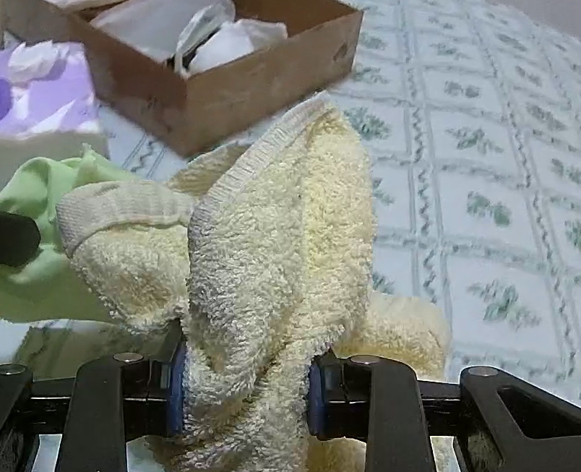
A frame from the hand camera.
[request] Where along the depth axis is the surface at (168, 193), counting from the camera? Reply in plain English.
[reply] The distance between the lens and the surface at (168, 193) is 5.9 inches.
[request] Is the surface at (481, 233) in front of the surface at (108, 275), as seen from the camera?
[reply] No
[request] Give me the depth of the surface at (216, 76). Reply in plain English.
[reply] From the viewpoint of this photo, the surface at (216, 76) is 13.9 inches away.
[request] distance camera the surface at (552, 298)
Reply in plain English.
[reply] From the lens, the surface at (552, 298) is about 13.2 inches away.
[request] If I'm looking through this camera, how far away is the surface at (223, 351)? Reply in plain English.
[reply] Along the camera's viewing axis, the surface at (223, 351) is 4.2 inches out.
